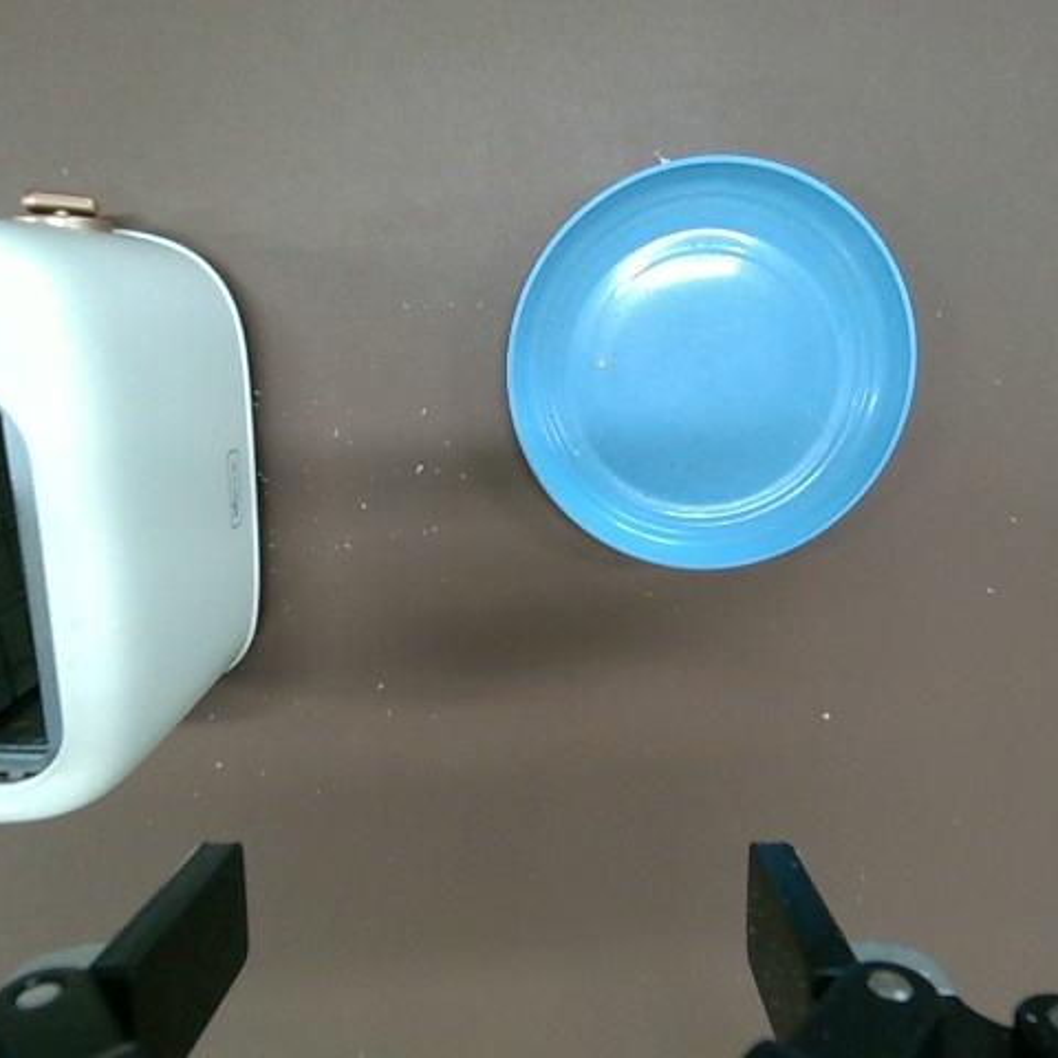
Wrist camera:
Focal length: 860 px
How wide does the plate seen at (715, 347) measure? -> about 197 millimeters
The toaster seen at (45, 362) — depth? -> about 278 millimeters
Not the pixel distance, the real one: how far is the plate seen at (715, 347) from the toaster seen at (45, 362)? -> about 292 millimeters
